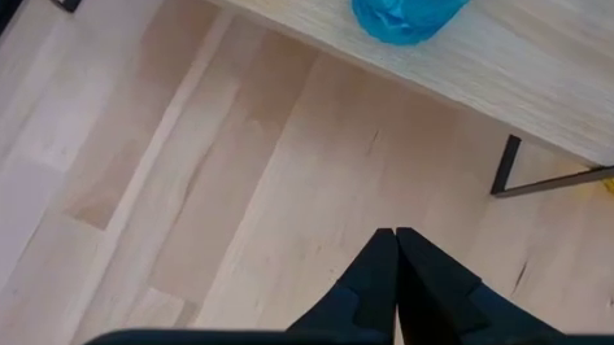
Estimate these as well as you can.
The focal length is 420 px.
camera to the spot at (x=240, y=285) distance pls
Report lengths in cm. 34.4 cm.
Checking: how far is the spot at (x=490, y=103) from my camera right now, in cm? 21.7 cm.
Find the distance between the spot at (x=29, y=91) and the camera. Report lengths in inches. 14.4 in.
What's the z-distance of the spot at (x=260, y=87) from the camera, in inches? 14.5 in.
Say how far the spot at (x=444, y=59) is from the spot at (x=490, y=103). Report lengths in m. 0.034 m.
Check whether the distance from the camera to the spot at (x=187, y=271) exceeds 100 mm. Yes.
